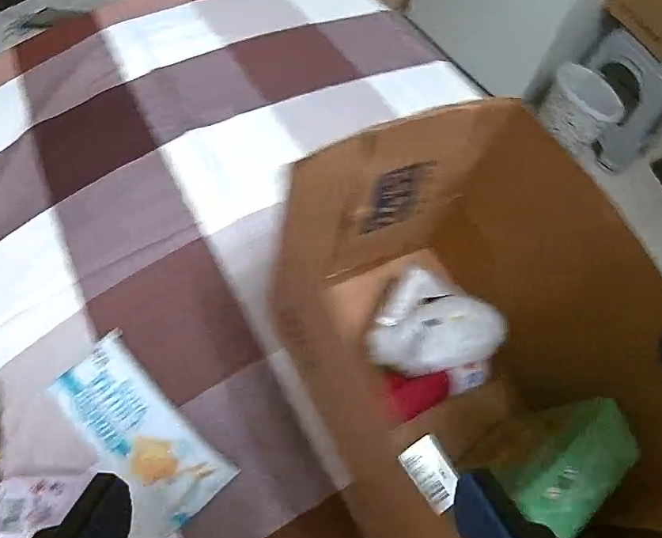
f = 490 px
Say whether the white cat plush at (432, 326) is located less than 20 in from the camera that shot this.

yes

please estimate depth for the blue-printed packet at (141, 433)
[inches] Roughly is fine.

10 in

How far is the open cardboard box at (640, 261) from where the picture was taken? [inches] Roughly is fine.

8 in

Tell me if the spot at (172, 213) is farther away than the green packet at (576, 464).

yes

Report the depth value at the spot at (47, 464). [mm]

242 mm

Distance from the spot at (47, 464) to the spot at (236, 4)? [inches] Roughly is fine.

18 in

